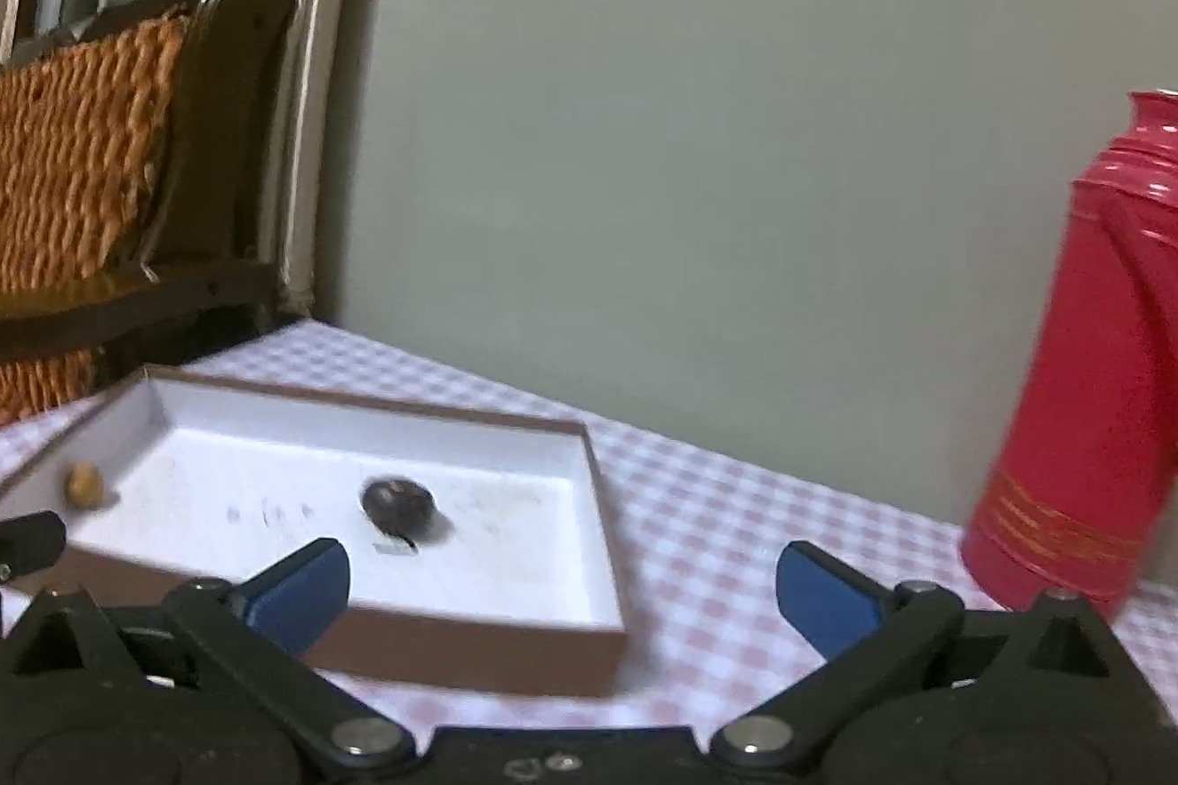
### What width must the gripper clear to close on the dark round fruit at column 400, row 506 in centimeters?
4.3

